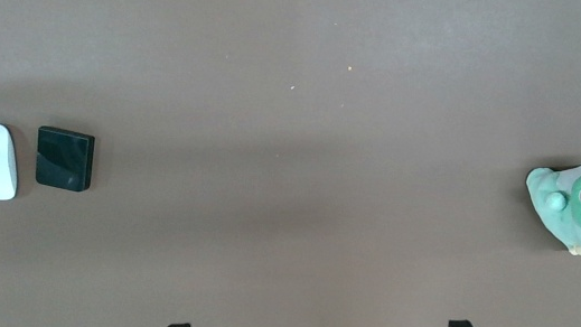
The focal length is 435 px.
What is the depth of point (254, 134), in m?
0.61
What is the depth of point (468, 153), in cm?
60.2
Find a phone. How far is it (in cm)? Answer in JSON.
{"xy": [66, 157], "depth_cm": 61.3}
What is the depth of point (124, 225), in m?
0.65
